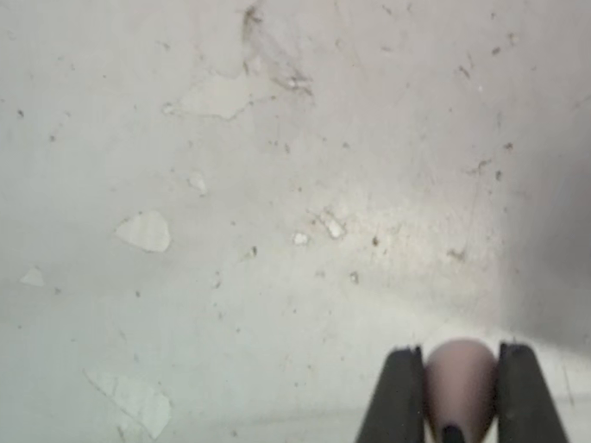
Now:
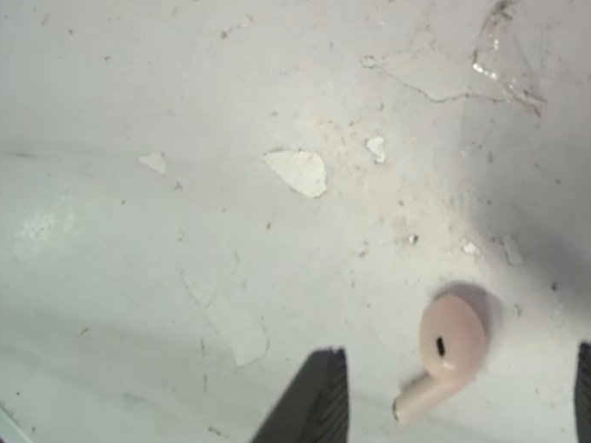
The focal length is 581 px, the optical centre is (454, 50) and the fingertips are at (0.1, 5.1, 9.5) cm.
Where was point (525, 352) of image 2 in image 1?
[374, 313]
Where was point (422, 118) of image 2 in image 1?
[224, 139]
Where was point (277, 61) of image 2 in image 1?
[99, 141]
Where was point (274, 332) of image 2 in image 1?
[173, 392]
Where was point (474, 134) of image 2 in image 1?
[268, 135]
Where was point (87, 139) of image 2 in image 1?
out of view
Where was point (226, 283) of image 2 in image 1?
[121, 363]
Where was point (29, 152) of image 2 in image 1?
out of view
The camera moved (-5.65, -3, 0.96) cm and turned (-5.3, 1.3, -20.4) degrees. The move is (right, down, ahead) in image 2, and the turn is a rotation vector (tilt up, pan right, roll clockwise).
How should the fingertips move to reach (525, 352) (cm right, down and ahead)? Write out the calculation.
Same point in image 1: (374, 313)
Lens distortion: small
With the camera's turn undone = (374, 313) rotated by (5.3, -1.3, 20.4) degrees = (289, 208)
Parallax in x = 289 - 525 = -236 px
Pixels from centre = 289 - 454 = -165 px
Depth = (focal length · move right - pixels from centre · move ahead) / parallax = (581 · (-5.65) - (-165) · 0.96) / (-236) = (-3282.65 - (-158.4)) / (-236) = -3124.25 / (-236) = 13.2 cm
Right of the camera ≈ 1.6 cm
Down from the camera ≈ 6.4 cm
From the fingertips = (right, down, depth) - fingertips = (1.6, 6.4, 13.2) - (0.1, 5.1, 9.5) = (1.5, 1.3, 3.7) cm
Between the fingers? no
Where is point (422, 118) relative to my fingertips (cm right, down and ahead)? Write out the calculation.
Same point in image 1: (224, 139)
Lens distortion: small
With the camera's turn undone = (224, 139) rotated by (5.3, -1.3, 20.4) degrees = (202, -2)
Parallax in x = 202 - 422 = -220 px
Pixels from centre = 202 - 454 = -252 px
Depth = (focal length · move right - pixels from centre · move ahead) / parallax = (581 · (-5.65) - (-252) · 0.96) / (-220) = (-3282.65 - (-241.92)) / (-220) = -3040.73 / (-220) = 13.8 cm
Right of the camera = (x - centre x) · depth / focal length = (422 - 454) · 13.8 / 581 = -0.8 cm
Down from the camera = (y - centre y) · depth / focal length = (118 - 50) · 13.8 / 581 = 1.6 cm
From the fingertips = (right, down, depth) - fingertips = (-0.8, 1.6, 13.8) - (0.1, 5.1, 9.5) = (-0.9, -3.5, 4.3) cm
Between the fingers? no
